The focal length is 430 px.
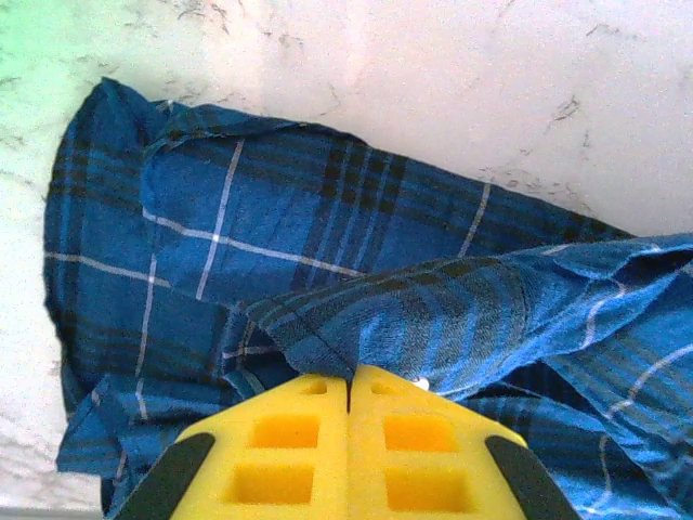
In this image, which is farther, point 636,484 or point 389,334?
point 636,484

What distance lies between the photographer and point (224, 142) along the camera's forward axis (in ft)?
0.657

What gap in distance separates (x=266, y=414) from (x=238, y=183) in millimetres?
150

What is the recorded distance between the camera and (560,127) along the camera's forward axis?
0.710 feet

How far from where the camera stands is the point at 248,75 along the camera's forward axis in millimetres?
216

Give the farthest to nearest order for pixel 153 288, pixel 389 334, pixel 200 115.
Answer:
pixel 153 288, pixel 200 115, pixel 389 334

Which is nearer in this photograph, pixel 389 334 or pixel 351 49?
pixel 389 334

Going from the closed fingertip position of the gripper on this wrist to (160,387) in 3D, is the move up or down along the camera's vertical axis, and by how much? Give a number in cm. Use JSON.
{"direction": "down", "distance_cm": 4.6}

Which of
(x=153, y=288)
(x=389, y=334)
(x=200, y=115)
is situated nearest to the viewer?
(x=389, y=334)

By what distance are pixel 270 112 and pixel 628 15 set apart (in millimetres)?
181

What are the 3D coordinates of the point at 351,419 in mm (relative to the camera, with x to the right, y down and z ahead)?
(1, 27, 70)

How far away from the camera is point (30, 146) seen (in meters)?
0.231

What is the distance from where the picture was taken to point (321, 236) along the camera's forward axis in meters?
0.219

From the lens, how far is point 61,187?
0.231 meters

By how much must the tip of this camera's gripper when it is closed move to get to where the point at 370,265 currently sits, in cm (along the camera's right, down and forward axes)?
(1.3, -2.6, 13.0)

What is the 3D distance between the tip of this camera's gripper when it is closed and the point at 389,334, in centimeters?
1.5

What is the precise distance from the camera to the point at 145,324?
0.255 metres

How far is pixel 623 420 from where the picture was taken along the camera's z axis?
20.3cm

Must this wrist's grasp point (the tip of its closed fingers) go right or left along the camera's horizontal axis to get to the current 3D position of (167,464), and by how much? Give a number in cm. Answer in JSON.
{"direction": "left", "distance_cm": 2.5}

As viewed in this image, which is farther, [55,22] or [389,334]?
[55,22]

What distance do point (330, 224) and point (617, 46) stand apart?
0.543ft

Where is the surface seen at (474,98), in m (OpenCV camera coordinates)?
(0.066, -0.081, 0.214)

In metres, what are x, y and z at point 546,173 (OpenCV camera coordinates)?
(0.107, -0.045, 0.223)

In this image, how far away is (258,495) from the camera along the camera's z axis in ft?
0.200

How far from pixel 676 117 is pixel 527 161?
7.5 centimetres

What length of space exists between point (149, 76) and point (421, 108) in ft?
0.464

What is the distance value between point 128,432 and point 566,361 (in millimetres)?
248
